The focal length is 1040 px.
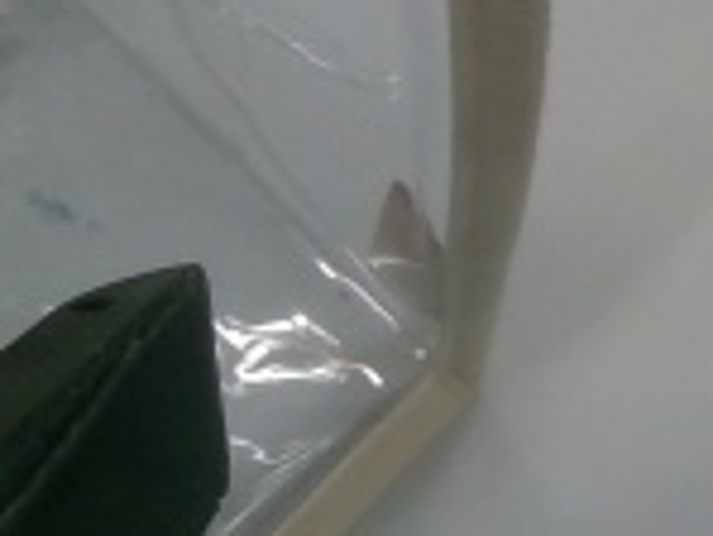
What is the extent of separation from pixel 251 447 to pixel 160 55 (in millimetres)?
94

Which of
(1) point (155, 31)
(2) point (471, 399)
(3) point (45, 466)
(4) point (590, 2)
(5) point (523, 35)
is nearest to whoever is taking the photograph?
(3) point (45, 466)

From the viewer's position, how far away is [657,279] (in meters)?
0.24

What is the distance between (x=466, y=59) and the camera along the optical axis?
118 mm

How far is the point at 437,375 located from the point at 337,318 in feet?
0.09

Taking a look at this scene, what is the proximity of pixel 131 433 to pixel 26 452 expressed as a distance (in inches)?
0.47

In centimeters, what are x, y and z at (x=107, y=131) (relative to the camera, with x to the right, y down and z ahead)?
(-5.3, -3.0, 24.4)

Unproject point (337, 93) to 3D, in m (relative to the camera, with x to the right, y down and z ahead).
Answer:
(-0.003, -0.042, 0.254)

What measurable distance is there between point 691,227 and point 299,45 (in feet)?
0.35

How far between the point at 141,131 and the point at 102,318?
6.36 inches

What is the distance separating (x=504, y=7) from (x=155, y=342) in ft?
0.16

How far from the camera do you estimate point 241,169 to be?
0.799ft

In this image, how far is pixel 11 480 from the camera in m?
0.07

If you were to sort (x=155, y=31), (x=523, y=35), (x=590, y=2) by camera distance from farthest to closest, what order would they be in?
1. (x=590, y=2)
2. (x=155, y=31)
3. (x=523, y=35)

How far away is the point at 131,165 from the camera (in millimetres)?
241

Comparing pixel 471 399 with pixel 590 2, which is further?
pixel 590 2

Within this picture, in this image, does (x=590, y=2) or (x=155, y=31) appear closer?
(x=155, y=31)

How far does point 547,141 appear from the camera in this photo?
0.26 m

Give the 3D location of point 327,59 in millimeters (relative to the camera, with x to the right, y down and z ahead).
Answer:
(-6, -50, 257)

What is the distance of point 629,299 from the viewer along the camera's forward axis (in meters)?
0.24

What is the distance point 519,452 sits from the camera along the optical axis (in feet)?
0.73

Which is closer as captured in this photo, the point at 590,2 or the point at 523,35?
the point at 523,35

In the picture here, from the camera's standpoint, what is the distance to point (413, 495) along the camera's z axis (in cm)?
21.8
